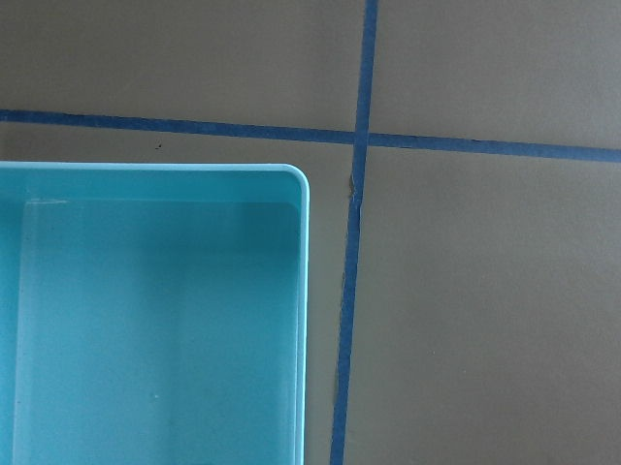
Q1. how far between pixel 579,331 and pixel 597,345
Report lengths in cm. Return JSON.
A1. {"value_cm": 1.7}

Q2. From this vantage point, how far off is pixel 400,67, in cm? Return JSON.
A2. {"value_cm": 35.9}

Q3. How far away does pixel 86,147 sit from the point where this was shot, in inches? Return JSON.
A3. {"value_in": 14.4}

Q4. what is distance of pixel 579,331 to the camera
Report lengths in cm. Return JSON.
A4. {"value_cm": 34.6}

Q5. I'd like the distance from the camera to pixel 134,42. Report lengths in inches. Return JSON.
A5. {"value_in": 14.5}

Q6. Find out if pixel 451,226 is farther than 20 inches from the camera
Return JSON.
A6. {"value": false}

